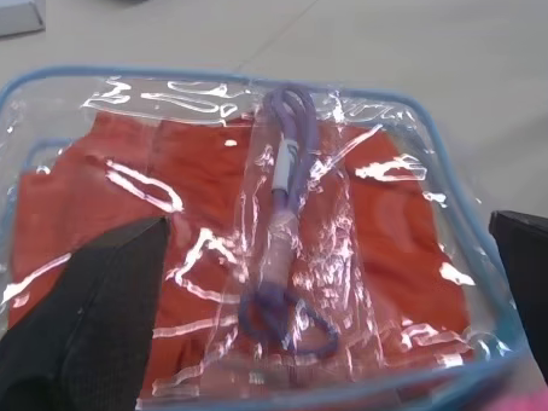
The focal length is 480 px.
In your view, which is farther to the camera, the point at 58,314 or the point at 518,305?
the point at 518,305

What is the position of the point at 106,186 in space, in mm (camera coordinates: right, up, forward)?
(-80, 9, 227)

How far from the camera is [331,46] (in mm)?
395

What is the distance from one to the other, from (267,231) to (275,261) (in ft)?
0.061

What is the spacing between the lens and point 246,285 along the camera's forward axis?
0.190 m

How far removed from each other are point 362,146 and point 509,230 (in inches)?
6.90

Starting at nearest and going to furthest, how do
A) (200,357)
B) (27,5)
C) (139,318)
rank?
(139,318) < (200,357) < (27,5)

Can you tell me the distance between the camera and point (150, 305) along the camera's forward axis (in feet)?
0.286

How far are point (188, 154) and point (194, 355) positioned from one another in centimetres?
10.9

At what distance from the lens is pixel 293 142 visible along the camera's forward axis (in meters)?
0.254

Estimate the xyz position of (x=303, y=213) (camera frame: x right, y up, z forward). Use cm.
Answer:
(1.4, -0.4, 22.0)

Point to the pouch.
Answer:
(12, 98)

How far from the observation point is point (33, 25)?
0.430 metres

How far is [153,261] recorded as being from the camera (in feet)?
0.298

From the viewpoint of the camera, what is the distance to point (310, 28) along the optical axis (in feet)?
1.379

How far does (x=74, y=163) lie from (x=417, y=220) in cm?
17.2

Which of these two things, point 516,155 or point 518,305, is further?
point 516,155

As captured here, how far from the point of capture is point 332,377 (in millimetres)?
173
